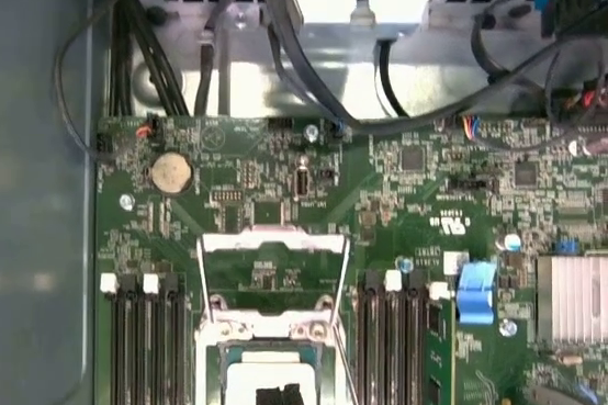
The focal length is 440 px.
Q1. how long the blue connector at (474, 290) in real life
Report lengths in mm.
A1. 30 mm

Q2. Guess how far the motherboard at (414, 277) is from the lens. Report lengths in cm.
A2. 20 cm

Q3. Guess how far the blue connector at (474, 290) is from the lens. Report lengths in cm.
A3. 22 cm

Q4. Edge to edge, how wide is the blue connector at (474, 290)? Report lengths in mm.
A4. 18 mm

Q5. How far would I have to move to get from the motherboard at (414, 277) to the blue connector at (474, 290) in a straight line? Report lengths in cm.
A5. 4 cm

